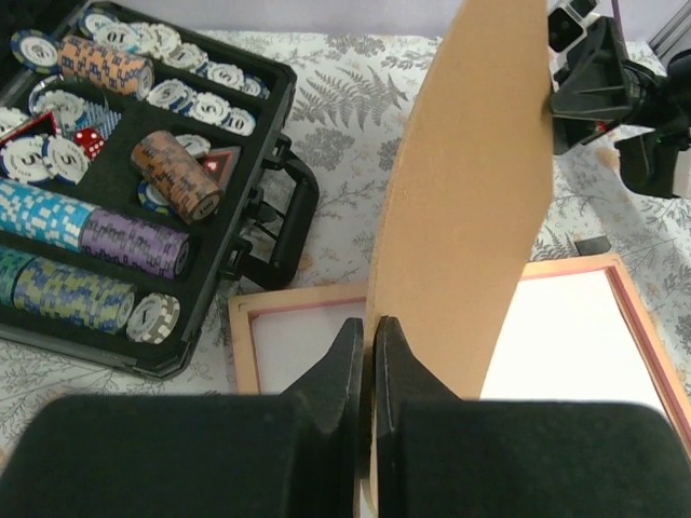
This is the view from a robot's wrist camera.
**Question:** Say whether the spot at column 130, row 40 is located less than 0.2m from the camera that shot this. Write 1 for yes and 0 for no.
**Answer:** 0

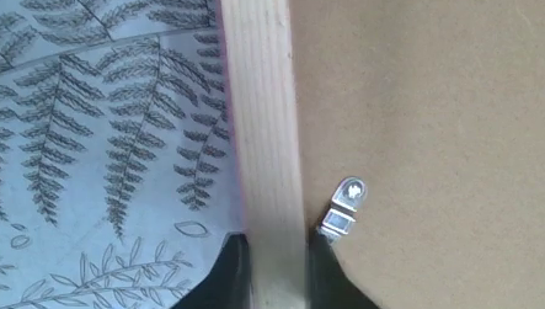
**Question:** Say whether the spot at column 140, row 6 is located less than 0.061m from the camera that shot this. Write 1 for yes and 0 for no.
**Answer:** 0

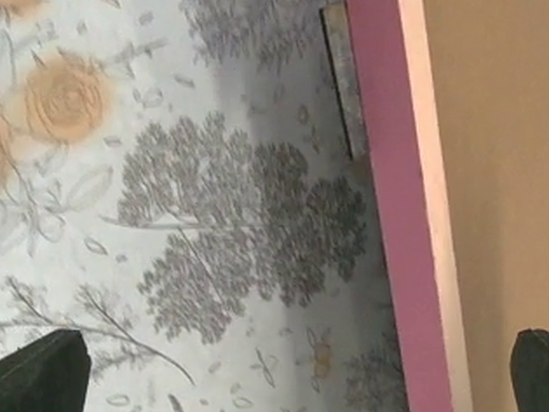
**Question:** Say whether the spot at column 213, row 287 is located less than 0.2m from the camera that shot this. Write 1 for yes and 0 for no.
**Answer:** 0

